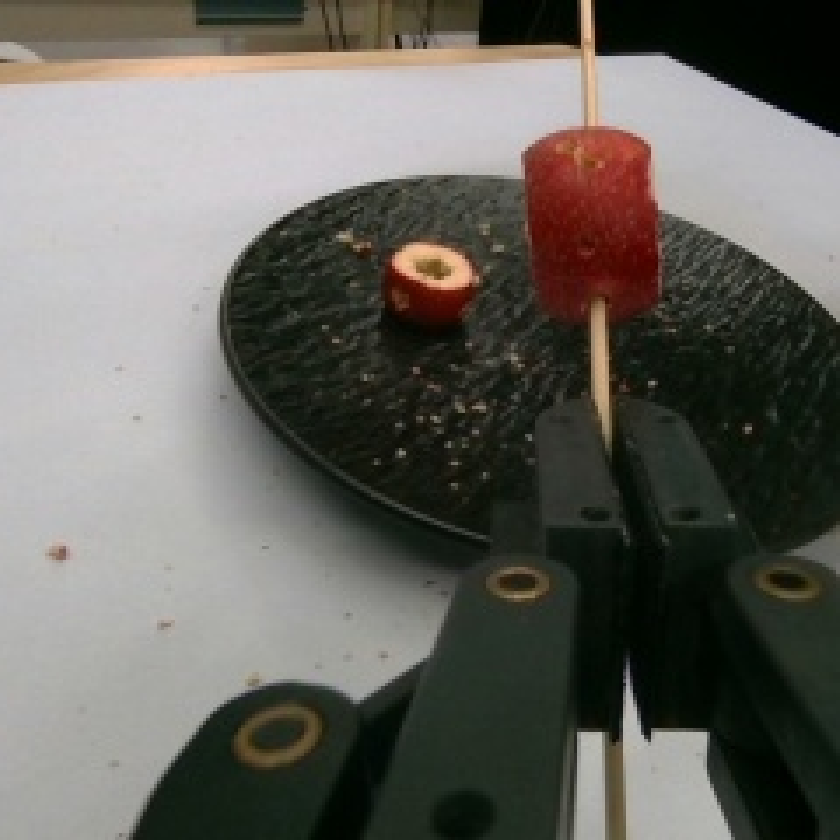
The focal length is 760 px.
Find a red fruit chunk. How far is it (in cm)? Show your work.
Position in the image: (589, 176)
Endpoints: (585, 127), (598, 294)
Size in the image = √((598 − 585)² + (294 − 127)²) = 168 px
Physical size ≈ 2.3 cm
Depth = focal length × physical size ÷ size in the image = 760 × 2.3 ÷ 168 = 10.4 cm
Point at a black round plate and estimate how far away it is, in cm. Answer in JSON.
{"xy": [404, 407], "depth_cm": 21.2}
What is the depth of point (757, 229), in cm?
39.1
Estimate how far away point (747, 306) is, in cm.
28.7
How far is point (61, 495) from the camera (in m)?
0.182
